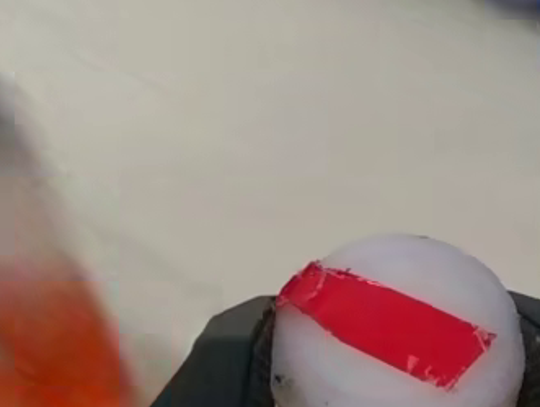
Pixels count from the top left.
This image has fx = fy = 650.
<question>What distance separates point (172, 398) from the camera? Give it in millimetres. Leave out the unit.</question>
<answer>69</answer>
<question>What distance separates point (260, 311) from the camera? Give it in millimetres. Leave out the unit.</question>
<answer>87</answer>
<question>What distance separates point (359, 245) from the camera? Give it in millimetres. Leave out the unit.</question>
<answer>92</answer>
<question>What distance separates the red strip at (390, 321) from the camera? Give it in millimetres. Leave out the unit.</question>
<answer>77</answer>
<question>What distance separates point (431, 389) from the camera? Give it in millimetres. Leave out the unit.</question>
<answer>72</answer>
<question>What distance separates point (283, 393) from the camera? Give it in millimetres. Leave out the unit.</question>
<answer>82</answer>
